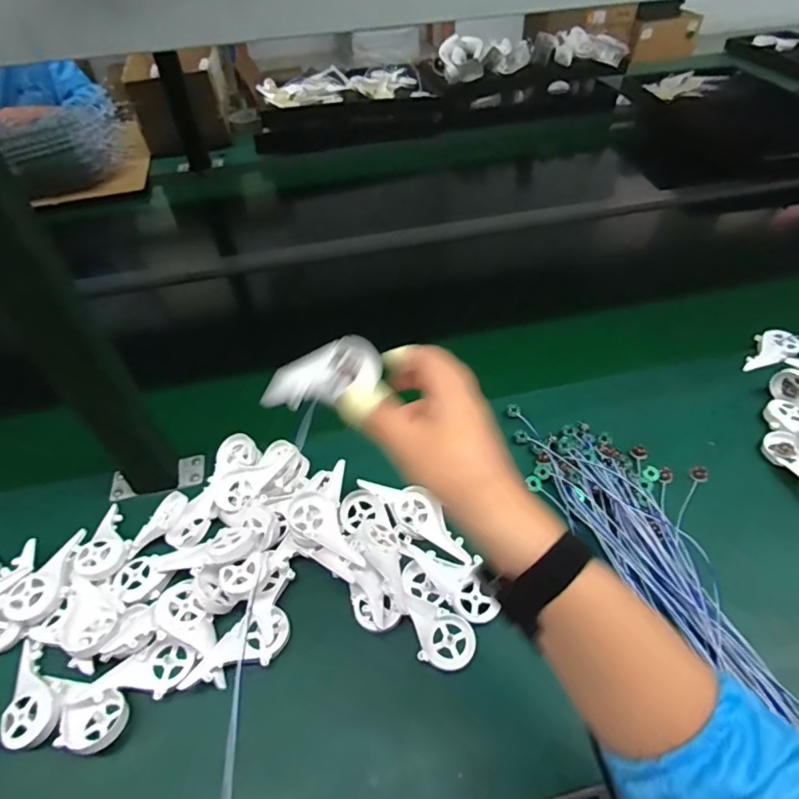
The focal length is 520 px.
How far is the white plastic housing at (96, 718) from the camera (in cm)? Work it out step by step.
Edges: (59, 722), (128, 722)
Actual size ≈ 5.4 cm
Size in pixels = 128 - 59 = 69 px
Distance = focal length × actual size / size in pixels = 520 × 5.4 / 69 = 40.7 cm
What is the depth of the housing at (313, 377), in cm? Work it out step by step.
Edges: (260, 404), (380, 353)
Actual size ≈ 9.7 cm
Size in pixels = √((380 - 260)² + (404 - 353)²) = 130 px
Distance = focal length × actual size / size in pixels = 520 × 9.7 / 130 = 38.8 cm
